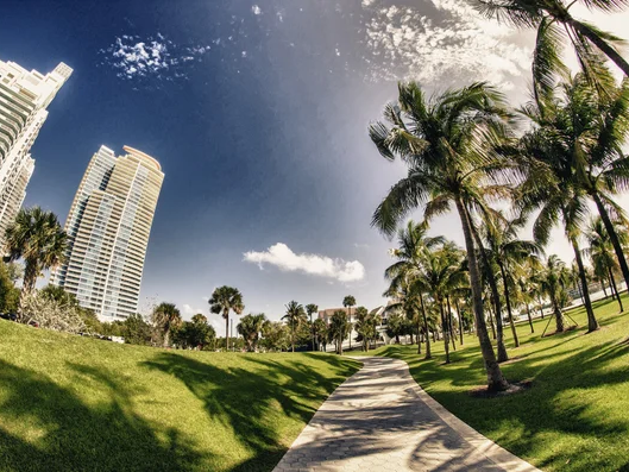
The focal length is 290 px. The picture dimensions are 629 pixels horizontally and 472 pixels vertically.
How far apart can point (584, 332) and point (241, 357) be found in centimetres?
2180

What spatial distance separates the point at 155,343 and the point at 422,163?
57771 mm

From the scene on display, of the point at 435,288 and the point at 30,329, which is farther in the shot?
the point at 435,288

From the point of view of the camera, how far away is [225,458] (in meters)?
6.27

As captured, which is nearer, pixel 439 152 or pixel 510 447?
pixel 510 447

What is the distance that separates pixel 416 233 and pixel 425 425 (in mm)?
19970

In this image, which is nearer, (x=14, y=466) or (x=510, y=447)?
(x=14, y=466)

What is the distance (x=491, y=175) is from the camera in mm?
11804

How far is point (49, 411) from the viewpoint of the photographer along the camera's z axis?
5252 millimetres

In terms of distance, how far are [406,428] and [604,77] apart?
11001 millimetres

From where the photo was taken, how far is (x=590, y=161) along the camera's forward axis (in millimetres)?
12398

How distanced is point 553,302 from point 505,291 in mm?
4874

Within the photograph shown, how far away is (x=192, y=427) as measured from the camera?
7.15 metres

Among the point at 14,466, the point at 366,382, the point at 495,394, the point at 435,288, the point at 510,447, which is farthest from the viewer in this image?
the point at 435,288

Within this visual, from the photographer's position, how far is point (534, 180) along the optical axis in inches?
417

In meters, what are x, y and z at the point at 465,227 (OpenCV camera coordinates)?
(6.27, -0.34, 12.14)

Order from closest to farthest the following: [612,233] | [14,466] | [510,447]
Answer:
1. [14,466]
2. [510,447]
3. [612,233]

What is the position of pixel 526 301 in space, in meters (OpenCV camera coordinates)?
(21.21, 6.57, 29.38)

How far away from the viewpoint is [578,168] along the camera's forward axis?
1005 centimetres

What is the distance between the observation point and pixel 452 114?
38.8 ft

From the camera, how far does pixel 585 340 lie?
14948mm

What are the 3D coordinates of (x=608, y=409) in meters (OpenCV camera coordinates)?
(6.19, 3.67, 6.20)

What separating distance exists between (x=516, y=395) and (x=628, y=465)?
5595mm
